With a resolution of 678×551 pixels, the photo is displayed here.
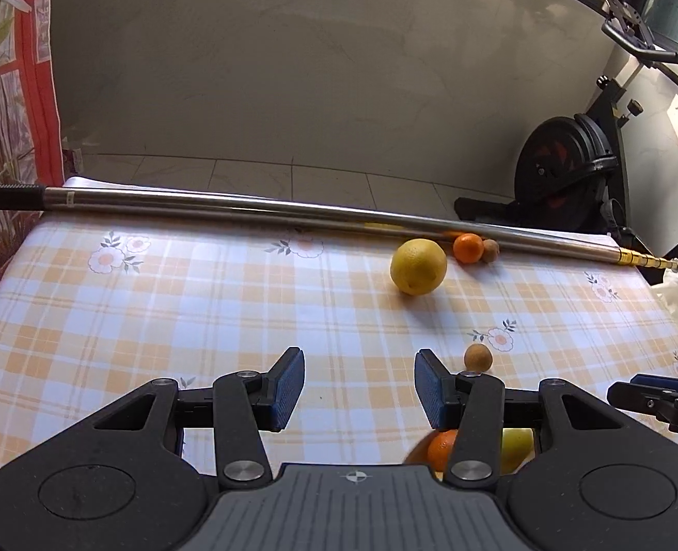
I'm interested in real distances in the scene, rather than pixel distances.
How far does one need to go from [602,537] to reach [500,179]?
5.794ft

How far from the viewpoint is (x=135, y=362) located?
0.904ft

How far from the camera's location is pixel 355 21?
3.558ft

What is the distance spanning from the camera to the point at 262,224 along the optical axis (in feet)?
1.389

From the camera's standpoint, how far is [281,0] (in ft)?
3.305

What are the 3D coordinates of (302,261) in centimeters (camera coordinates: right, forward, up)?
(-3.7, 39.8, 1.5)

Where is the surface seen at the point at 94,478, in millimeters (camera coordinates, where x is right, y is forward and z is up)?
(-44, 52, -36)

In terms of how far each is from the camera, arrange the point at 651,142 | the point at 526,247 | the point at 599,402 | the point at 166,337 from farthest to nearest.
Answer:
the point at 651,142 → the point at 526,247 → the point at 166,337 → the point at 599,402

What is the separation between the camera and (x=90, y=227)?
14.33 inches

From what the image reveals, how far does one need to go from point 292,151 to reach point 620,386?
1.385 meters

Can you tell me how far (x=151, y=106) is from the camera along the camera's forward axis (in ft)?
3.950

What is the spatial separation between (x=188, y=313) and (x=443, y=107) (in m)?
1.324

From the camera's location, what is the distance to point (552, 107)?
133.7cm

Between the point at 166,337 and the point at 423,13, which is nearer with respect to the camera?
the point at 166,337

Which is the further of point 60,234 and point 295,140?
point 295,140

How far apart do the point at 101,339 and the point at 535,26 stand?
158.0 cm

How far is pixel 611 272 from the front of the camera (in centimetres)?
51.4

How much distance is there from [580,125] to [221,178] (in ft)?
4.216

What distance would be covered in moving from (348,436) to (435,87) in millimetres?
1335

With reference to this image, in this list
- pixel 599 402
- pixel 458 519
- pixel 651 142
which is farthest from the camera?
pixel 651 142

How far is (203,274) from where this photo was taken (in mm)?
358

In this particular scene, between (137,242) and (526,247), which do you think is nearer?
(137,242)

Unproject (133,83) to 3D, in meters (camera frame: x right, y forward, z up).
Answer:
(-0.748, 1.127, 0.680)
